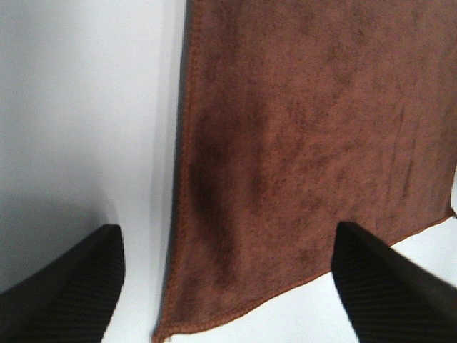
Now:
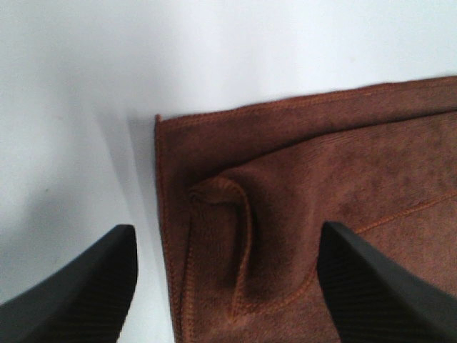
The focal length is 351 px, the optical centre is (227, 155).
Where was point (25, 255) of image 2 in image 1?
out of view
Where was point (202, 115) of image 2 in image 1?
out of view
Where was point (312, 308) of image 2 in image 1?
[293, 159]
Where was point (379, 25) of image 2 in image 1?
out of view
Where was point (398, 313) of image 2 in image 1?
on the gripper
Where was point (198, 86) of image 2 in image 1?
out of view
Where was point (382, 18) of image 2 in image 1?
out of view
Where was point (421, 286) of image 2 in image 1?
on the gripper
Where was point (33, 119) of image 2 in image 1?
out of view
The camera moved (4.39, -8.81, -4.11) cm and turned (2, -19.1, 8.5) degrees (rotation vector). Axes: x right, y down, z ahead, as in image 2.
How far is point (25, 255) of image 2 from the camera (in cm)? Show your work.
In image 1: out of view, so can't triangulate
Depth ≈ 14.5 cm
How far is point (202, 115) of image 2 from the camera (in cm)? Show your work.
In image 1: out of view, so can't triangulate
Depth ≈ 17.1 cm
